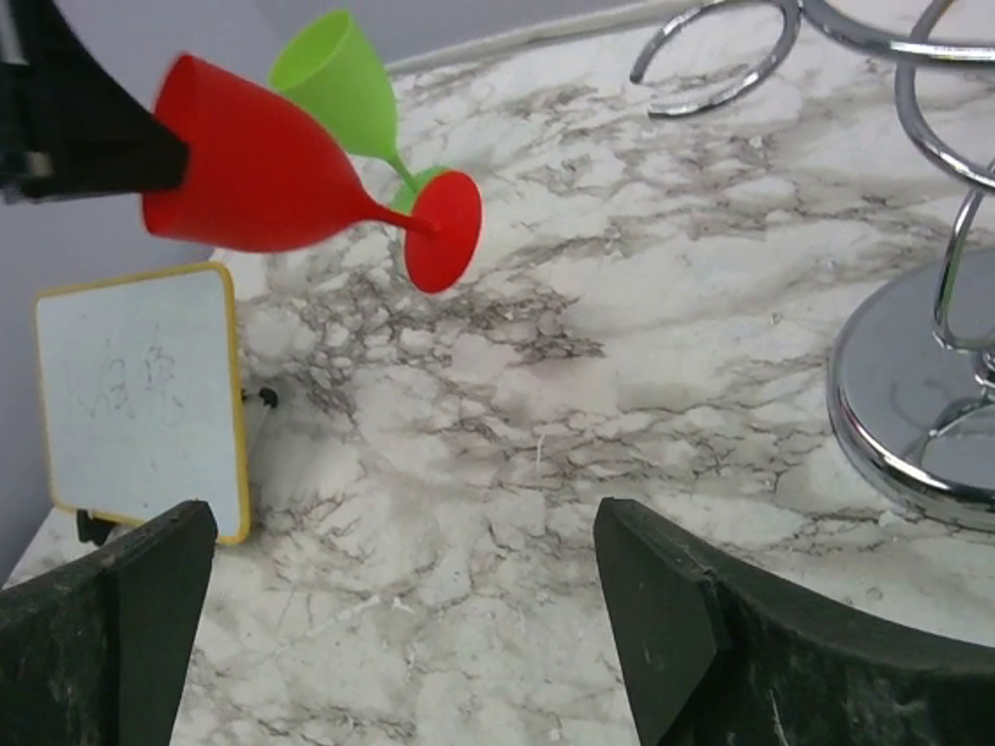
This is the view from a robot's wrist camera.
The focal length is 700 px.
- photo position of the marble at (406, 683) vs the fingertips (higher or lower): lower
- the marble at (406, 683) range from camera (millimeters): 418
